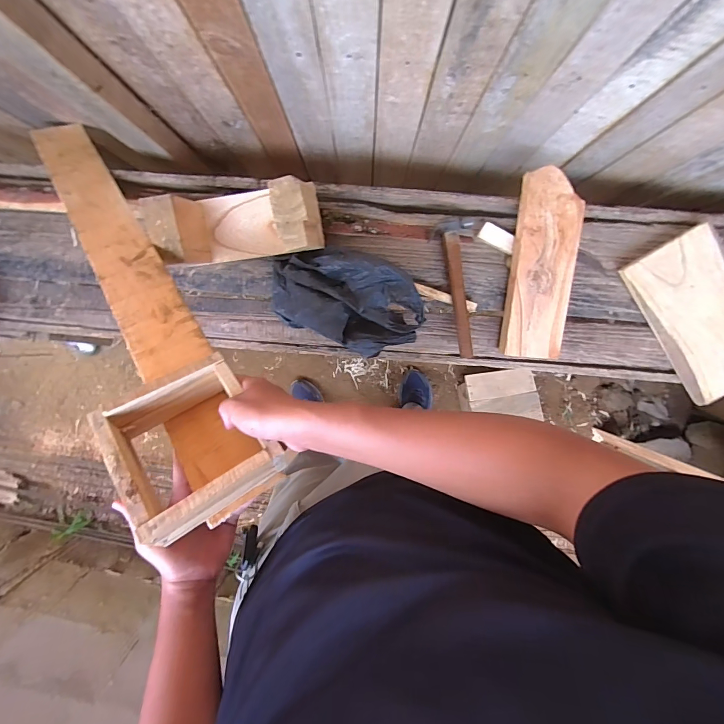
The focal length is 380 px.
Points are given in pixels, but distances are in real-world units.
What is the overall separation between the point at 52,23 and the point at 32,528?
5.415 ft

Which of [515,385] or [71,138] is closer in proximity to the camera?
[71,138]

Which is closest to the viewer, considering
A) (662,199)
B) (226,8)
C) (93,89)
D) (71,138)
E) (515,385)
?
(226,8)

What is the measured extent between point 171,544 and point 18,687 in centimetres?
102.2

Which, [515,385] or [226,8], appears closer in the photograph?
[226,8]

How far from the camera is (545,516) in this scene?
11.44 inches

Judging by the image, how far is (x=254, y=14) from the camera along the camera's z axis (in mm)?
478

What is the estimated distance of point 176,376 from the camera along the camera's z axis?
0.43 metres

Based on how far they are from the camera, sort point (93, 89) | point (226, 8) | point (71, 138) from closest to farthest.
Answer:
point (226, 8) < point (93, 89) < point (71, 138)

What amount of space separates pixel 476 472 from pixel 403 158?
77.3 centimetres

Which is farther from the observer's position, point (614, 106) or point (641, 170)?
point (641, 170)

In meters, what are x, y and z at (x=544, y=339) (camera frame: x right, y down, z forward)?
(0.365, -0.044, 0.757)

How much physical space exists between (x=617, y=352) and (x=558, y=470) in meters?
0.66

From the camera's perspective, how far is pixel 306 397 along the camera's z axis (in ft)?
4.27

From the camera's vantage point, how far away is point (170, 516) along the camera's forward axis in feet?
1.19

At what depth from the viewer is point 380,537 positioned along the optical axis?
34.7 centimetres

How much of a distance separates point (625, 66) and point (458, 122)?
25.4 cm

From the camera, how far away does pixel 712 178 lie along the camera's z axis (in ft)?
2.66

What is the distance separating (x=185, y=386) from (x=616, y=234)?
83.8 centimetres

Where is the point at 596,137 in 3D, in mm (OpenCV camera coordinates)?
(430, -412, 693)

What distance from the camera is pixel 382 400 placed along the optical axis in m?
1.39

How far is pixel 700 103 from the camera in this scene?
58.4cm

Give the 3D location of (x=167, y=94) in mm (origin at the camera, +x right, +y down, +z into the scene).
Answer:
(-342, -472, 666)
